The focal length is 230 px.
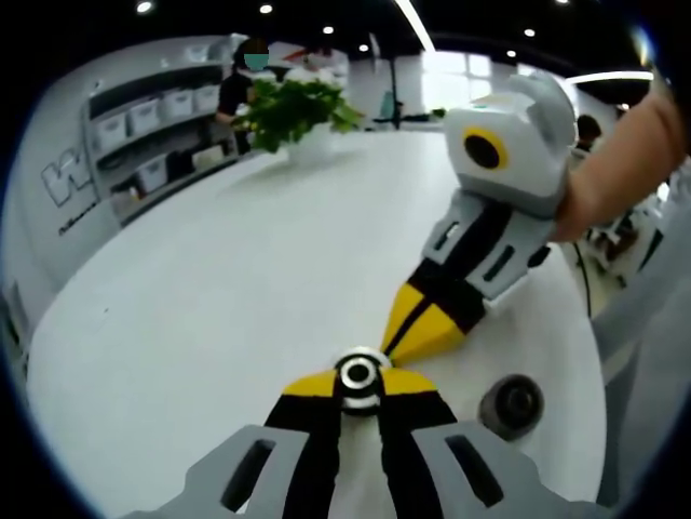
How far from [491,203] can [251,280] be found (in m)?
0.229

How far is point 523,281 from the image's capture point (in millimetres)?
186

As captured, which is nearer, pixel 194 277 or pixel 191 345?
pixel 191 345

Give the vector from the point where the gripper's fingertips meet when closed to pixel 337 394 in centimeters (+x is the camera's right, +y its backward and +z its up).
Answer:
(-1.1, 2.6, 0.2)

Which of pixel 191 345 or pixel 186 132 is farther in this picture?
pixel 186 132

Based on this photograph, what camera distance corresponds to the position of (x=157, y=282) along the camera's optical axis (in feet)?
0.783

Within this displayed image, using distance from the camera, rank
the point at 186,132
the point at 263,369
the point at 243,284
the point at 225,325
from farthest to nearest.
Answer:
the point at 186,132, the point at 243,284, the point at 225,325, the point at 263,369

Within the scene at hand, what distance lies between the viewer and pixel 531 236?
0.328ft

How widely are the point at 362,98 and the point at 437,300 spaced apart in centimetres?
527.9

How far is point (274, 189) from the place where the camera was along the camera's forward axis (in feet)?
1.560

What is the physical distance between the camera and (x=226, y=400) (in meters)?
0.122

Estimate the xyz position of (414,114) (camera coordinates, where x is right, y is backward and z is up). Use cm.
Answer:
(124.4, -389.7, 313.5)

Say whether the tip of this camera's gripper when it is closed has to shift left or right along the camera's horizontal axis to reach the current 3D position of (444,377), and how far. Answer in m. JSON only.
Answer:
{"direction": "right", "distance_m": 0.055}

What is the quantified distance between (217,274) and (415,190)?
34.2cm

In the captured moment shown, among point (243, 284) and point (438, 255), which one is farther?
point (243, 284)

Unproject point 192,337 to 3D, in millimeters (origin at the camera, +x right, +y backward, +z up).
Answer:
(-148, -166, -66)

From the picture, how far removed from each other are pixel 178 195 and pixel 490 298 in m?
1.004

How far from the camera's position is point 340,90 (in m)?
0.515

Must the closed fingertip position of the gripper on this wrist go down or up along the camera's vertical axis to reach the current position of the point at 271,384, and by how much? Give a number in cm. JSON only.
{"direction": "down", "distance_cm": 2.2}

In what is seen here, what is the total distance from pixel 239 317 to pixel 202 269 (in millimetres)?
121

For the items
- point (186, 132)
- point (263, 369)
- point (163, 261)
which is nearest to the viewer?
point (263, 369)

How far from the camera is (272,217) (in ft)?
1.139

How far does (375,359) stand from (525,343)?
0.399 ft

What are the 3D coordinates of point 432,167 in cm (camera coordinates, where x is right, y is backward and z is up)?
(19.9, -52.2, 25.0)

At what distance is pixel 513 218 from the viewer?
112 mm

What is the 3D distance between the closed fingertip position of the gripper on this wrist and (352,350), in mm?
20

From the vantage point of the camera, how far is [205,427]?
4.06 inches
